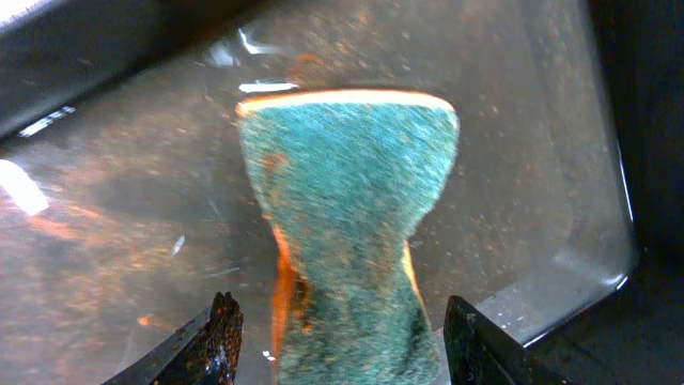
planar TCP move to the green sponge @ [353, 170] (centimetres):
0.4 to the right, 3.5 up
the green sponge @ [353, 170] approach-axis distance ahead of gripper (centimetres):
2.1
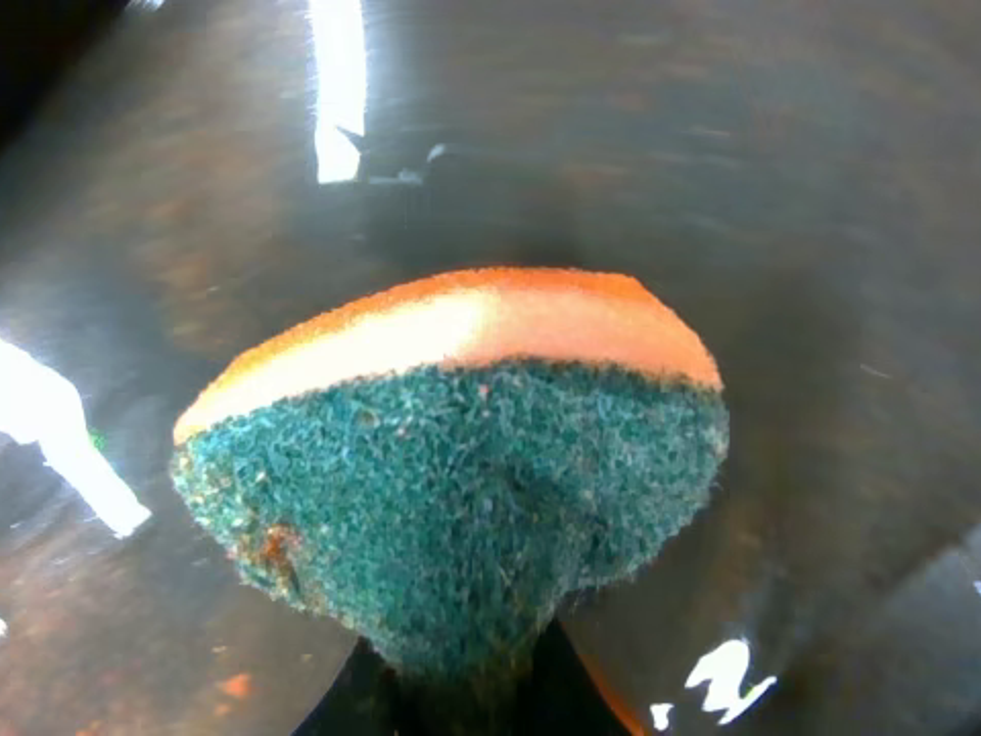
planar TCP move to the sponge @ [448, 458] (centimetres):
0.1 to the left, 3.5 up
